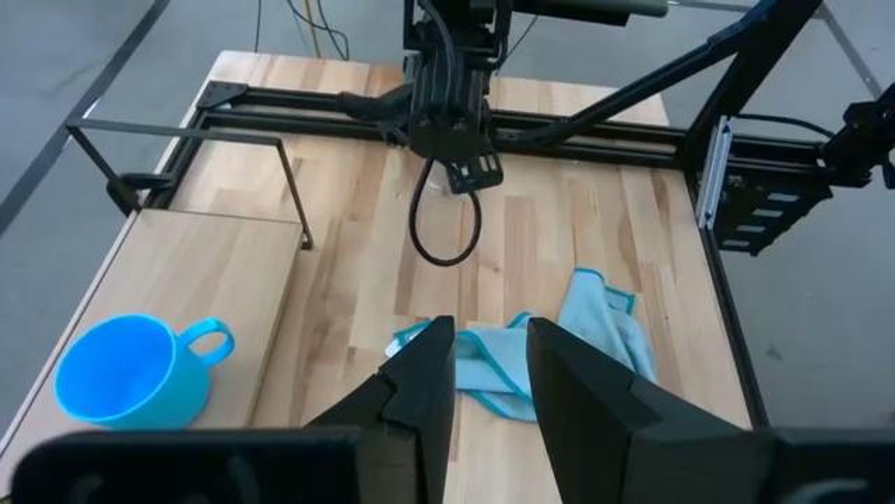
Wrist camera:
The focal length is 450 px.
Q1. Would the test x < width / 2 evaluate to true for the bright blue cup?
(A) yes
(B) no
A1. (A) yes

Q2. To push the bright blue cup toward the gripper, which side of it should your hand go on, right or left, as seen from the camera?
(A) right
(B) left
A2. (B) left

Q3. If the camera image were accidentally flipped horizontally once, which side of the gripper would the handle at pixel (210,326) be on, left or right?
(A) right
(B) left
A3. (A) right

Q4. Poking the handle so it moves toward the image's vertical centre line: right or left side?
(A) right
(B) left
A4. (B) left

